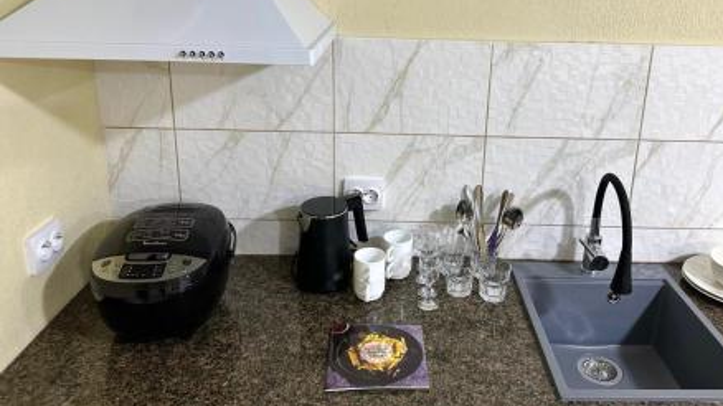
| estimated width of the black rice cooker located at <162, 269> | 0.26 m |
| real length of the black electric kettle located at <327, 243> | 0.21 m |
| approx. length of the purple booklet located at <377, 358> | 0.20 m |
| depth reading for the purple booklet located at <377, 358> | 1.66 m |
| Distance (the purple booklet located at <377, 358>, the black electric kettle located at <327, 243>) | 0.30 m |
